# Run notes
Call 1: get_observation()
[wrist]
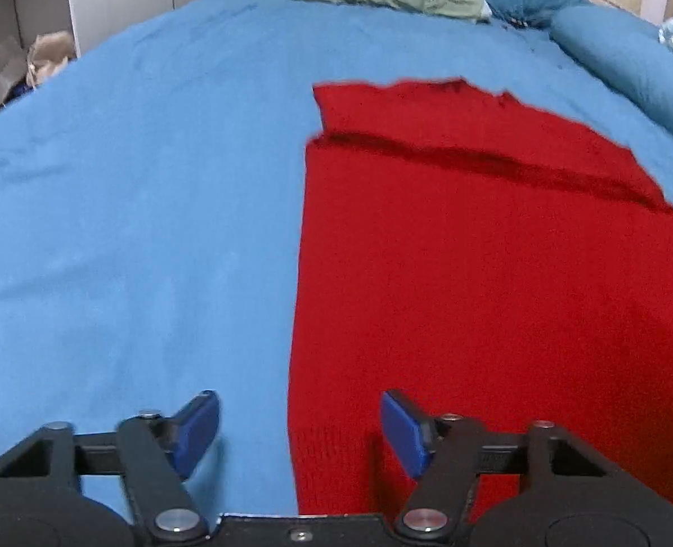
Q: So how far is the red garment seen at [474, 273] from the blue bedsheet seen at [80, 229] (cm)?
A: 28.6 cm
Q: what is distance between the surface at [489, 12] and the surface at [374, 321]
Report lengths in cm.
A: 138.0 cm
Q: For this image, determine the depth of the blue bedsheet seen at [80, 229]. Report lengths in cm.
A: 26.9 cm
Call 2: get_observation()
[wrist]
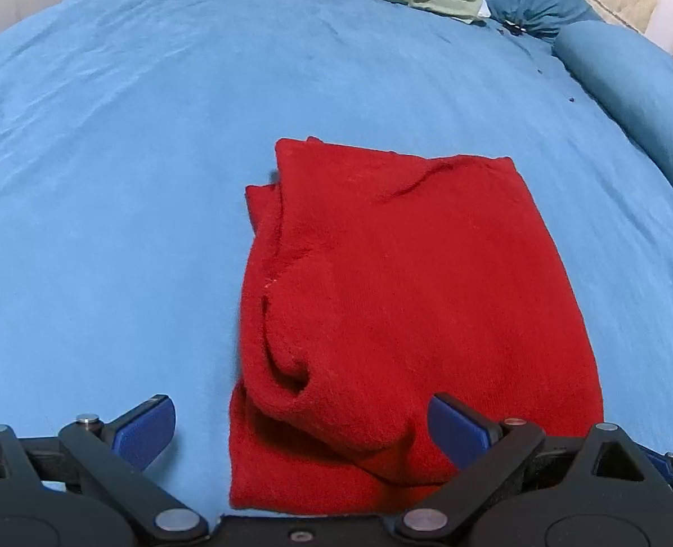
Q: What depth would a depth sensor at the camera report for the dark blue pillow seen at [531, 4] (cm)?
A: 106.0 cm
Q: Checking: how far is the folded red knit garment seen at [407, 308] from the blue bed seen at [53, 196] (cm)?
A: 25.0 cm
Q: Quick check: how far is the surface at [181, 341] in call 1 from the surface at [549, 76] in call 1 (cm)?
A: 92.0 cm
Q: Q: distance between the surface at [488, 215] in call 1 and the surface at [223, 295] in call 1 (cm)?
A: 21.8 cm
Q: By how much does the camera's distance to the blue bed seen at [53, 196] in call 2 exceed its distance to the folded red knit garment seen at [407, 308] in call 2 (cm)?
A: 3.6 cm
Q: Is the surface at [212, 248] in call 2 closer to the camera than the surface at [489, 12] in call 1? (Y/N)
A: Y
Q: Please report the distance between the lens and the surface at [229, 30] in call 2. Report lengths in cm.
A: 52.2 cm
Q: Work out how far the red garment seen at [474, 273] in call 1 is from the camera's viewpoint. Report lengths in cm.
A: 27.1 cm
